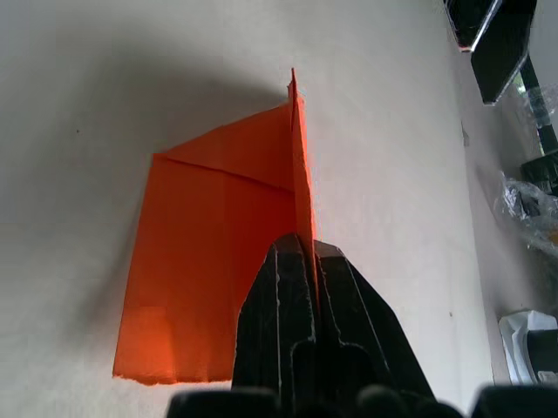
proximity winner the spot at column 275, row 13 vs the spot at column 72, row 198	spot at column 72, row 198
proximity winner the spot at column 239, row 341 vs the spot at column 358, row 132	spot at column 239, row 341
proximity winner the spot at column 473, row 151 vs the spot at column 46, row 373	spot at column 46, row 373
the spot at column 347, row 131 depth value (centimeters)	22.1
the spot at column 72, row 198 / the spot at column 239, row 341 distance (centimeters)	7.5
